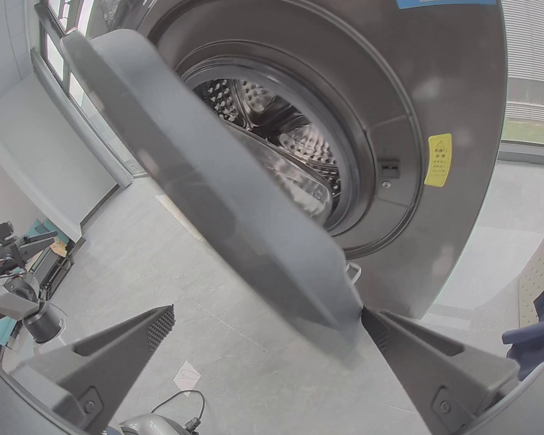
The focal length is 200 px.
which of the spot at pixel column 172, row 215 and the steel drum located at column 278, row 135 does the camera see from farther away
spot at pixel column 172, row 215

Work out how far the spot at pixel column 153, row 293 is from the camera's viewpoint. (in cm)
90.0

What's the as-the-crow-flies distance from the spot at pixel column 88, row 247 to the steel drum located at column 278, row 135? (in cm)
259.7

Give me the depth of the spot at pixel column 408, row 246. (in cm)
24.2

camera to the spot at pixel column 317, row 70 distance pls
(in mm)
140

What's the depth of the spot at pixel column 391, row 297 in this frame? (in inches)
15.2

